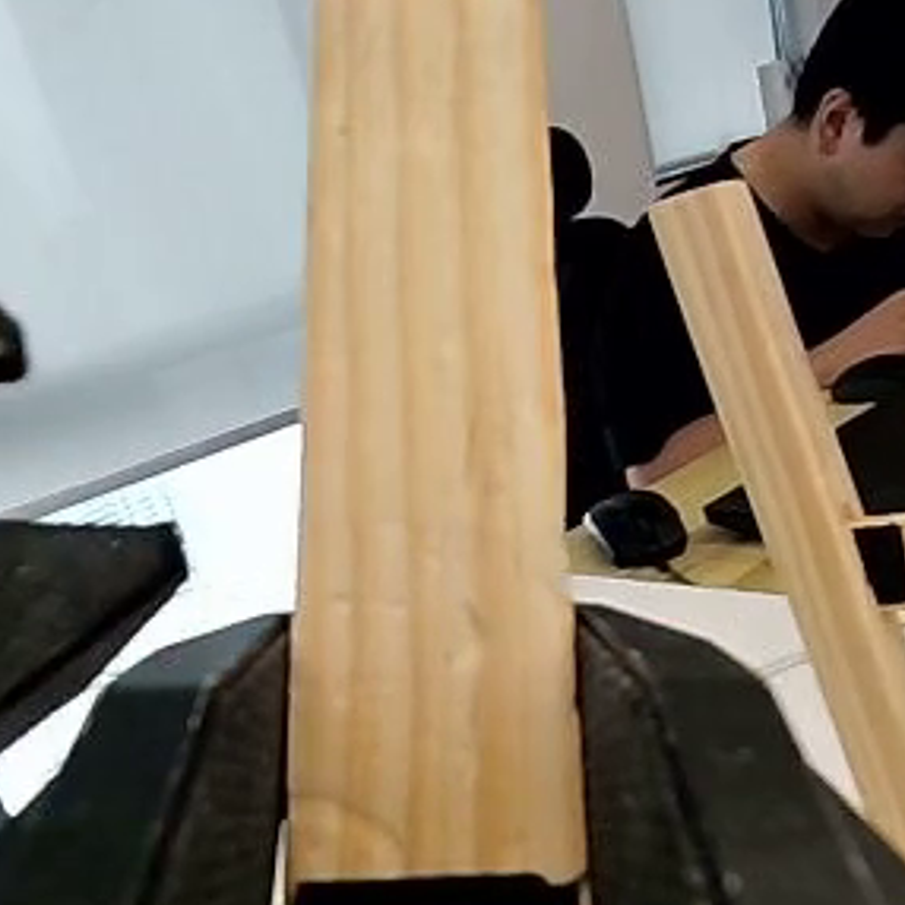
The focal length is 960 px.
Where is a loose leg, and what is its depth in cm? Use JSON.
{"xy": [425, 330], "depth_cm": 10.6}
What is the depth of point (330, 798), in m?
0.09
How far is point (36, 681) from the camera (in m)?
0.08
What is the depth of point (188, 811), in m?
0.07
